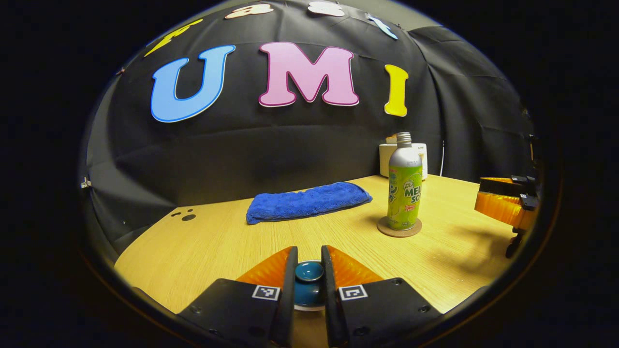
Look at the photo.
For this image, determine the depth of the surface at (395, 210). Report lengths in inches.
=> 9.1 in
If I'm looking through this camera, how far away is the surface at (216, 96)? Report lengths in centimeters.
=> 36.2 cm
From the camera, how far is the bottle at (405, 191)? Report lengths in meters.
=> 0.209 m
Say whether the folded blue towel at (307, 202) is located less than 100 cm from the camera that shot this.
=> Yes
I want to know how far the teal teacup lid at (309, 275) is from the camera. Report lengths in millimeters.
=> 95 mm
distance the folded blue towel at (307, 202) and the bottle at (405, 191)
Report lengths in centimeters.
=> 26.3 cm
